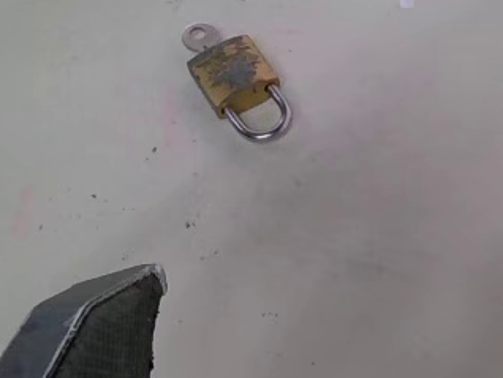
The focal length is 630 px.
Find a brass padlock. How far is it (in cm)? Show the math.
Position in the image: (236, 81)
Edges: (207, 99), (265, 60)
Size in the image = √((265 − 207)² + (99 − 60)²) = 70 px
Physical size ≈ 2.4 cm
Depth = focal length × physical size ÷ size in the image = 630 × 2.4 ÷ 70 = 21.6 cm
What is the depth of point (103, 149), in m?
0.20
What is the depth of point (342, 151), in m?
0.19
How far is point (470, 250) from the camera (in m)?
0.17
